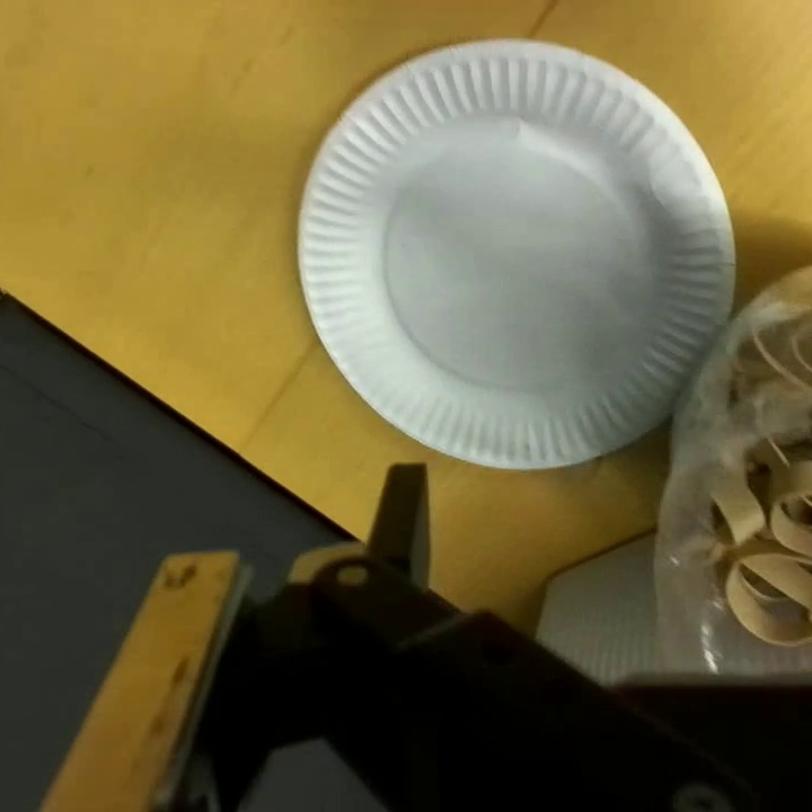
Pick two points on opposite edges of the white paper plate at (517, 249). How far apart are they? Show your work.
Real size: about 22.8 cm
Edges: (402, 430), (621, 74)
Size in the image = sqrt((621 - 402)^2 + (430 - 74)^2) = 418 px
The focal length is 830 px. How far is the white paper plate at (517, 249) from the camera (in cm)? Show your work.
Depth = focal length * real size / size in the image = 830 * 22.8 / 418 = 45.3 cm
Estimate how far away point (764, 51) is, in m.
0.369
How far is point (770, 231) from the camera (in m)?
0.406
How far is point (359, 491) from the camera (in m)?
0.534
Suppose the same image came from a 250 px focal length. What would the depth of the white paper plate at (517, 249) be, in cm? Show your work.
Depth = focal length * real size / size in the image = 250 * 22.8 / 418 = 13.6 cm
